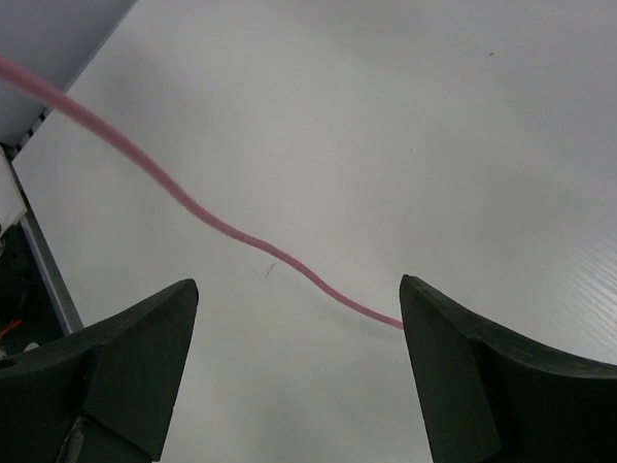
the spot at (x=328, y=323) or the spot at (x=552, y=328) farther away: The spot at (x=328, y=323).
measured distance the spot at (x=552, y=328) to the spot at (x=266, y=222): 21.7 centimetres.
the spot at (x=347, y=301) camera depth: 28.9 centimetres.
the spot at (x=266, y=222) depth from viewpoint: 34.1 centimetres.
